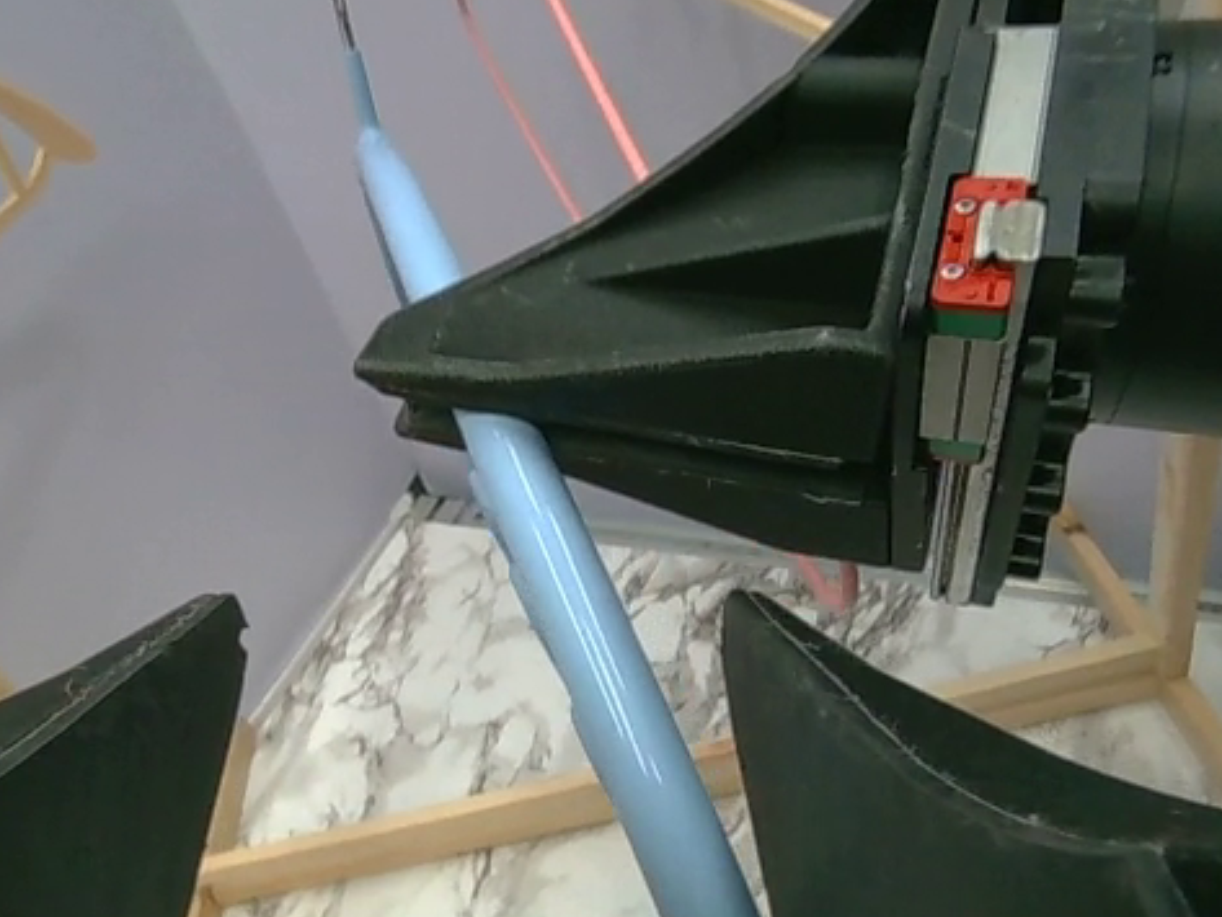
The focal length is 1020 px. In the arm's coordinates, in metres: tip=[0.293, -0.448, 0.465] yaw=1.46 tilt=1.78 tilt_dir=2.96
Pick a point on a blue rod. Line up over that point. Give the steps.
Blue rod: pixel (574, 605)
Going straight down, the gripper lands: below the picture
Offset right in the picture ~ 0.016 m
Offset up in the picture ~ -0.004 m
Picture right, in the arm's axes = (cos(yaw), sin(yaw)) = (cos(1.46), sin(1.46)) = (0.111, 0.994)
Picture up, in the arm's axes = (-sin(yaw), cos(yaw)) = (-0.994, 0.111)
Move = offset right * picture right + offset up * picture up = 0.016 * (0.111, 0.994) + (-0.004) * (-0.994, 0.111) = (0.006, 0.015) m
Target = tip + move = (0.293, -0.448) + (0.006, 0.015) = (0.299, -0.433) m
Length of the move = sqrt(0.006**2 + 0.015**2) = 0.016 m
Lined up to begin with (within 0.02 m)? 0.016 < 0.02, so yes
